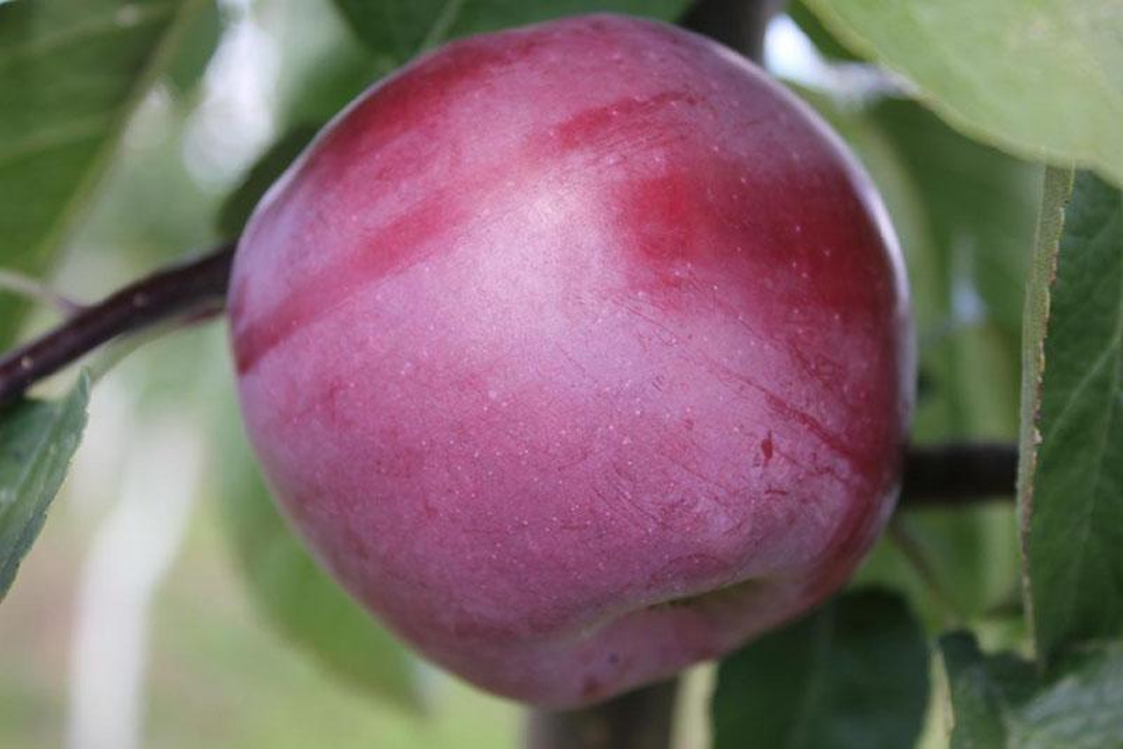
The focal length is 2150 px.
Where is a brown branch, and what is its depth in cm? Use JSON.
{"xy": [959, 473], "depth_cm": 27.7}
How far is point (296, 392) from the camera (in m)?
0.23
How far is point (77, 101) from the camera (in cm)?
28.7
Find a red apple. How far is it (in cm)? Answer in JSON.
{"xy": [579, 352], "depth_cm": 21.8}
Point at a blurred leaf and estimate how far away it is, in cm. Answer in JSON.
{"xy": [306, 591], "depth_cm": 34.2}
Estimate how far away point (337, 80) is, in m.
0.32
